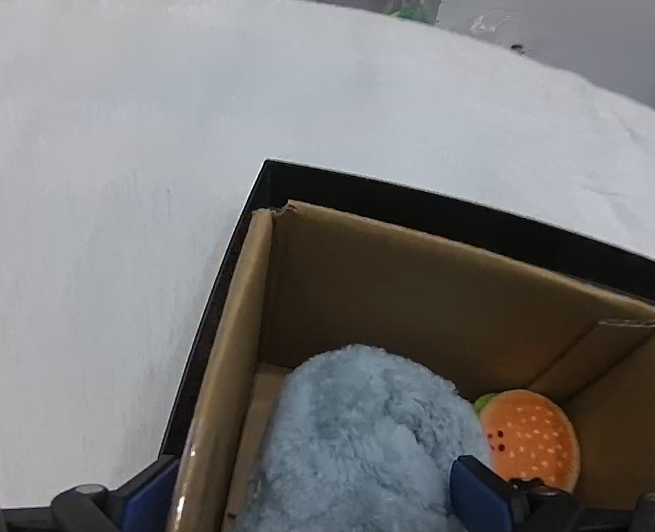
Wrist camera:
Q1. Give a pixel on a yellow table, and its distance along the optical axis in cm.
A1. not visible

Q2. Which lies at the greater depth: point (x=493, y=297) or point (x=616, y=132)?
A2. point (x=616, y=132)

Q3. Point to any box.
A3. (x=449, y=296)

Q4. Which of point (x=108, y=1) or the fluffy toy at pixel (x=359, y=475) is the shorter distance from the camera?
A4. the fluffy toy at pixel (x=359, y=475)

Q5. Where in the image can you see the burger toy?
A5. (x=532, y=448)

